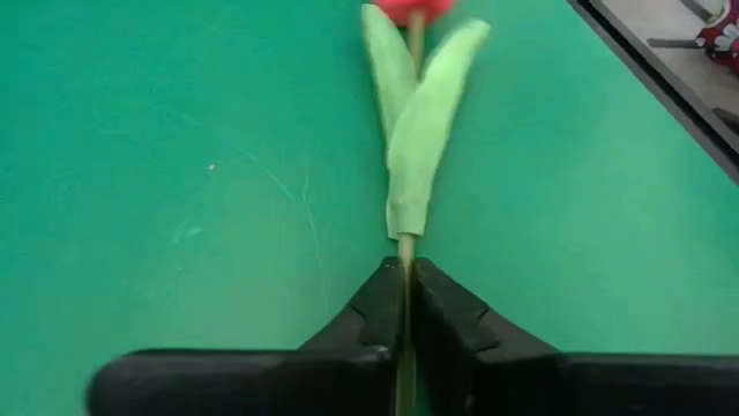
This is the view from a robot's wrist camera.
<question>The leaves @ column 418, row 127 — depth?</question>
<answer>115 millimeters.</answer>
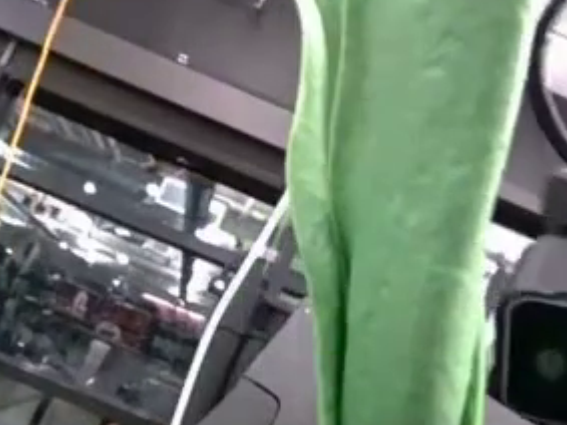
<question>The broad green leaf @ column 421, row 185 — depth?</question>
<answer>62 millimeters.</answer>
